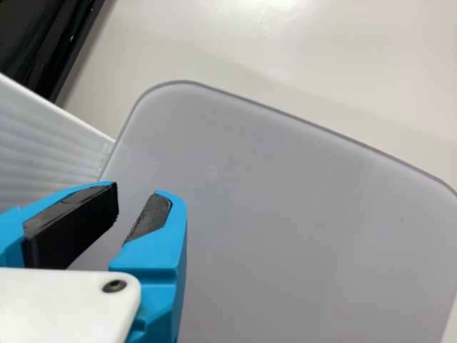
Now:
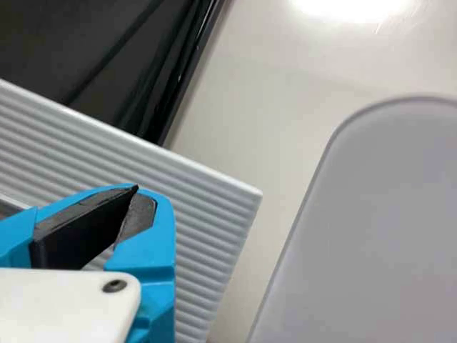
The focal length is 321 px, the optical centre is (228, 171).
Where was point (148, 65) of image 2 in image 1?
[36, 21]
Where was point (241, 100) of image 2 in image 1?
[135, 68]
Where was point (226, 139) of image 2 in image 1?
[119, 105]
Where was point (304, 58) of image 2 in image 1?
[196, 36]
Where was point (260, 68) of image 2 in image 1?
[155, 40]
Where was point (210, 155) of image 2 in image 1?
[102, 120]
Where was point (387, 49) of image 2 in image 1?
[264, 38]
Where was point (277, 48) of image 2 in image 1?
[172, 22]
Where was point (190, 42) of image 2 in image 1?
[84, 3]
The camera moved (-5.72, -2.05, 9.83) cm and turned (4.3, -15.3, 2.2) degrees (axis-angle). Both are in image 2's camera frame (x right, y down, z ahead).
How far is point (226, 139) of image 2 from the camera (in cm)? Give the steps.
Same point in image 1: (119, 105)
Lens distortion: small
Without the rotation = (119, 105) rotated by (-4.3, 15.3, -2.2) degrees = (208, 135)
Shift in x = 208 - 226 = -18 px
Pixels from centre = 208 - 228 = -20 px
Depth = (focal length · move right - pixels from centre · move ahead) / shift = (321 · (-5.72) - (-20) · 9.83) / (-18) = (-1836.12 - (-196.6)) / (-18) = -1639.52 / (-18) = 91.1 cm
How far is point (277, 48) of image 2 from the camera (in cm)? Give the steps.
Same point in image 1: (172, 22)
Lens distortion: small
Without the rotation = (172, 22) rotated by (-4.3, 15.3, -2.2) degrees = (254, 53)
Shift in x = 254 - 277 = -23 px
Pixels from centre = 254 - 228 = 26 px
Depth = (focal length · move right - pixels from centre · move ahead) / shift = (321 · (-5.72) - 26 · 9.83) / (-23) = (-1836.12 - 255.58) / (-23) = -2091.7 / (-23) = 90.9 cm
